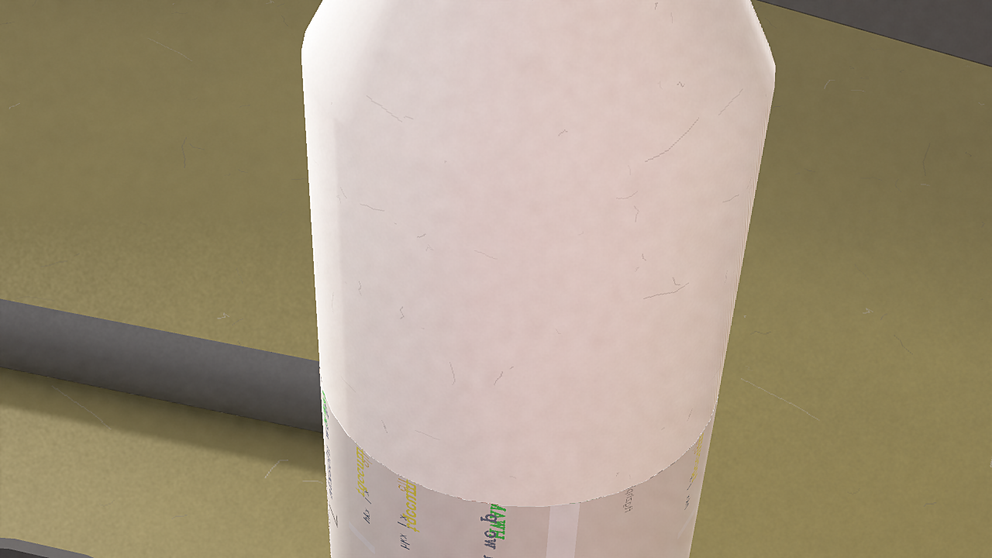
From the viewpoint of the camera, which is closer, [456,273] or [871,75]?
[456,273]

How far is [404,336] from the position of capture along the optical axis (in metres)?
0.26

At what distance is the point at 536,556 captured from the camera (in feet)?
0.95

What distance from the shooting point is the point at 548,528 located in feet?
0.93

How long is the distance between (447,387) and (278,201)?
1.220ft

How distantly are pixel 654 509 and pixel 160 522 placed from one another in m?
0.24

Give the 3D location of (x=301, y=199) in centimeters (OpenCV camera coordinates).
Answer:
(-8.6, -3.5, 62.4)

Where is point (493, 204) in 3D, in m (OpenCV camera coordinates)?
(0.000, -0.012, 0.235)

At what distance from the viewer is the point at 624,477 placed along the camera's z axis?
282mm

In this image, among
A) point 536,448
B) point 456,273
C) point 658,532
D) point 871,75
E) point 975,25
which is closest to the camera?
point 456,273

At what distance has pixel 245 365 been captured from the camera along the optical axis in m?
0.50

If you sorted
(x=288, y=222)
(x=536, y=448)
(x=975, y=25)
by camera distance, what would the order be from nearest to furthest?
(x=536, y=448), (x=975, y=25), (x=288, y=222)

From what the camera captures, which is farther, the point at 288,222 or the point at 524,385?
the point at 288,222

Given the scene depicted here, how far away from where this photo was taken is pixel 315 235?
0.28 m

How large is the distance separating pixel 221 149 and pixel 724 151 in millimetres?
443

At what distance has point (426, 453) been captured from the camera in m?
0.28

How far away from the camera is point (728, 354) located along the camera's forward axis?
554 mm

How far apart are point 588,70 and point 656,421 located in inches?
3.14

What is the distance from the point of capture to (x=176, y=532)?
0.47 m

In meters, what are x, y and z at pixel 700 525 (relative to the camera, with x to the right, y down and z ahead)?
(0.070, 0.084, 0.485)

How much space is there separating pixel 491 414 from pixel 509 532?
0.03 meters

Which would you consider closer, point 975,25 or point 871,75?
point 975,25

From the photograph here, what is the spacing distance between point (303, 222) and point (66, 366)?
0.13 metres
